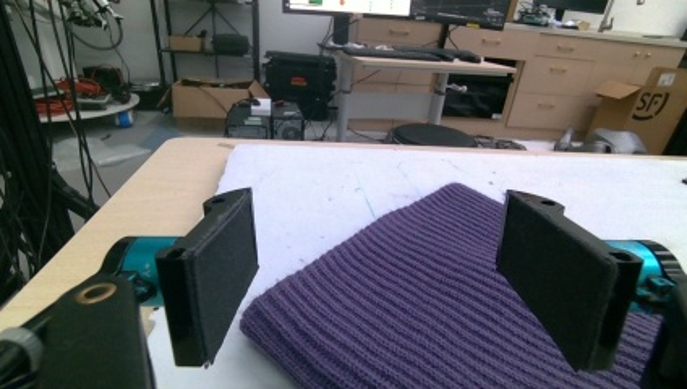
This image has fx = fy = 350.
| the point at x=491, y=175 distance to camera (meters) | 0.391 |
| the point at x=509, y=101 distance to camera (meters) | 2.772 |
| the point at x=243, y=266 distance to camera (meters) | 0.091 |
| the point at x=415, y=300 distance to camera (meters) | 0.184 |
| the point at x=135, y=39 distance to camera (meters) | 2.638 |
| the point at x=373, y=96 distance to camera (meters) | 1.949 |
